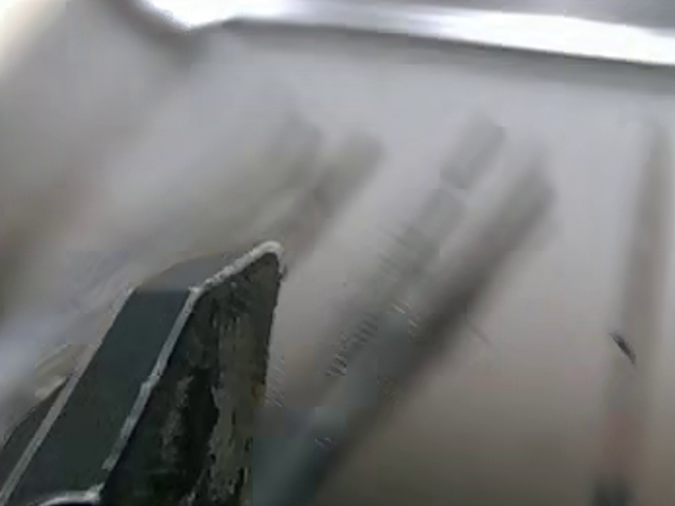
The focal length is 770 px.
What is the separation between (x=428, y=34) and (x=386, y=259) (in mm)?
87

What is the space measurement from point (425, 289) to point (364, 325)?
17 millimetres

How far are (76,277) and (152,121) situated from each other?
61mm

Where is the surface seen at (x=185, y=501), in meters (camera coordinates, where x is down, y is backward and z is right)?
(0.022, -0.071, -0.013)

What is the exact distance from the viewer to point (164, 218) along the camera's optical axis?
8.87 inches

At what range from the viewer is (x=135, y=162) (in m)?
0.24

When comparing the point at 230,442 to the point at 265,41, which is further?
the point at 265,41

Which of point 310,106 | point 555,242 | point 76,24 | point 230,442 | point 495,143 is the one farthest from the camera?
point 76,24

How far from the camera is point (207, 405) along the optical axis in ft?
0.25

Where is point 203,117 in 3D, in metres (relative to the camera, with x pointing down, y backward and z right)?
(-0.043, -0.248, -0.042)

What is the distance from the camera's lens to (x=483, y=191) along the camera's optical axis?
0.20 m

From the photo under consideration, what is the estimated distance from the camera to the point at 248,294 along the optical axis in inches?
3.49

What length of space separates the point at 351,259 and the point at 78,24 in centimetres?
16.4

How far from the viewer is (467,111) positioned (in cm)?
21.7

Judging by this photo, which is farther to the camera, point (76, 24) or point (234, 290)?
point (76, 24)

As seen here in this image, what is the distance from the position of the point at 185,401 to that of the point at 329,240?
0.443ft

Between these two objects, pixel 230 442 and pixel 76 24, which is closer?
pixel 230 442

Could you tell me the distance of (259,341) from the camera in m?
0.09

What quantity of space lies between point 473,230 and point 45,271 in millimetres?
120

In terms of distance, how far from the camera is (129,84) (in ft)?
0.84

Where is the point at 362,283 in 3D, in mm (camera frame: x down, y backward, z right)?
(7, -193, 7)

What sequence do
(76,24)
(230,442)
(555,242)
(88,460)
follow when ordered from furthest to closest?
(76,24) → (555,242) → (230,442) → (88,460)

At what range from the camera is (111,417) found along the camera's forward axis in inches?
2.51
